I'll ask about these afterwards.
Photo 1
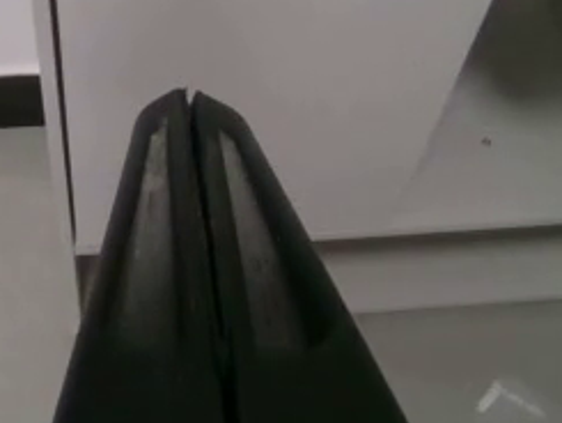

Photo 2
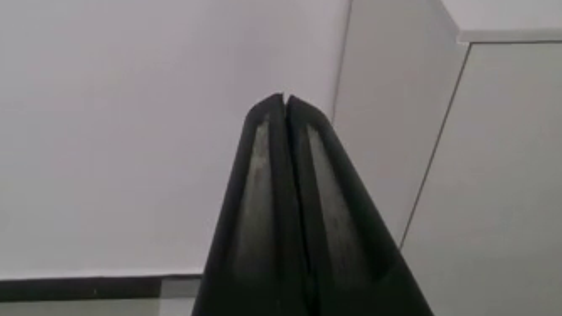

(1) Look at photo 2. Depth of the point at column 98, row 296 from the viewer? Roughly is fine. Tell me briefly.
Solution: 43 in or so.
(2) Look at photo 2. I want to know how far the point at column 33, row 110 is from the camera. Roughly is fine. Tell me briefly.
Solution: Looks like 30 in.
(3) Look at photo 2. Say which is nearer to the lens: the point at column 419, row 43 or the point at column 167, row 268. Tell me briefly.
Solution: The point at column 419, row 43, I think.
